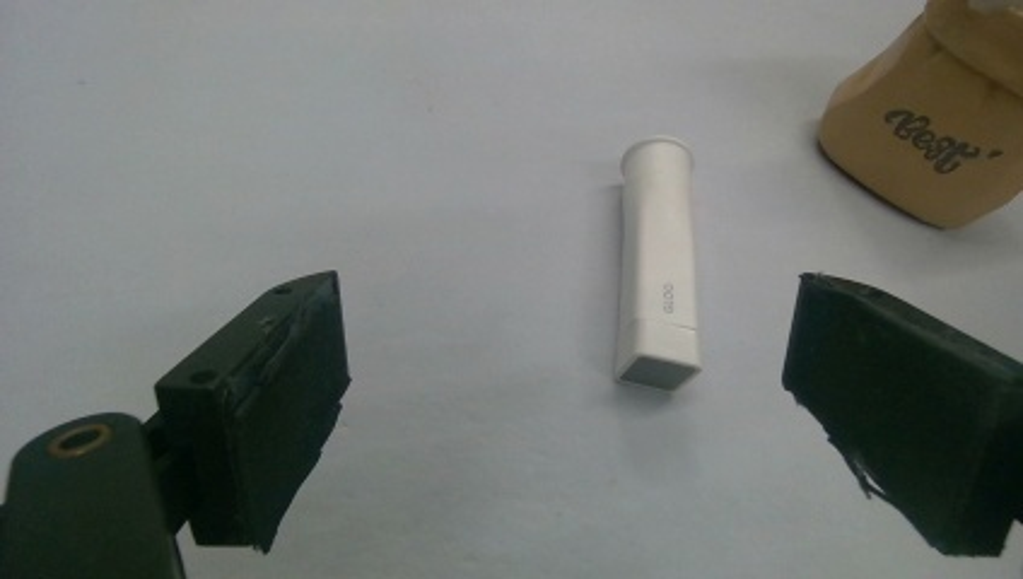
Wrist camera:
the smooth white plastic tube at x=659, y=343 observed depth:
14.6 centimeters
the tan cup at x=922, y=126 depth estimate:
20.2 centimeters
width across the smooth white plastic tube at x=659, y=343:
2.1 centimeters
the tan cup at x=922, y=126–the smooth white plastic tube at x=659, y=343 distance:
15.3 centimeters
